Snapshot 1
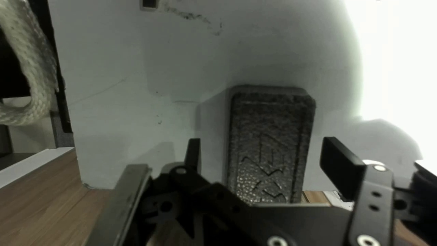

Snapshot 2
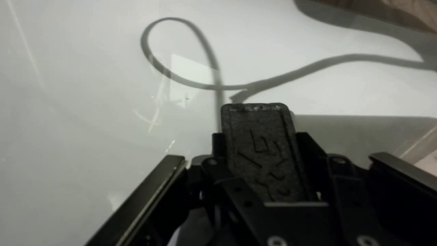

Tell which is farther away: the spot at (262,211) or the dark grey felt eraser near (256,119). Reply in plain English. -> Out of the spot at (262,211) and the dark grey felt eraser near (256,119), the one further from the camera is the dark grey felt eraser near (256,119).
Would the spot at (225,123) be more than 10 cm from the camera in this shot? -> yes
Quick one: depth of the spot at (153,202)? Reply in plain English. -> Relative to the camera, the spot at (153,202) sits at a depth of 9.3 cm.
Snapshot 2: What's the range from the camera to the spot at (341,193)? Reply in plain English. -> The camera sees the spot at (341,193) at a depth of 9.4 cm.
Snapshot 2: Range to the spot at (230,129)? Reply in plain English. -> The distance from the camera to the spot at (230,129) is 16.0 cm.
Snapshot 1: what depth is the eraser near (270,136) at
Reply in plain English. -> The depth of the eraser near (270,136) is 16.2 cm.
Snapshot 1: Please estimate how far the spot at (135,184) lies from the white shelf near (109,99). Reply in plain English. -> The vector from the spot at (135,184) to the white shelf near (109,99) has a length of 10.3 cm.
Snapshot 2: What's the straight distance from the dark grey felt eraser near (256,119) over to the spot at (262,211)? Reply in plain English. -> Going straight from the dark grey felt eraser near (256,119) to the spot at (262,211) covers 8.9 cm.
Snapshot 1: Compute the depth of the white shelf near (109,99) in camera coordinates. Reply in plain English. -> The white shelf near (109,99) sits 18.5 cm from the camera.
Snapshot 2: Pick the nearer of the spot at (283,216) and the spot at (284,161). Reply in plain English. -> When the spot at (283,216) and the spot at (284,161) are compared by distance to the camera, the closer is the spot at (283,216).
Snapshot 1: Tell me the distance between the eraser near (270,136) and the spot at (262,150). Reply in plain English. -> Going straight from the eraser near (270,136) to the spot at (262,150) covers 1.1 cm.
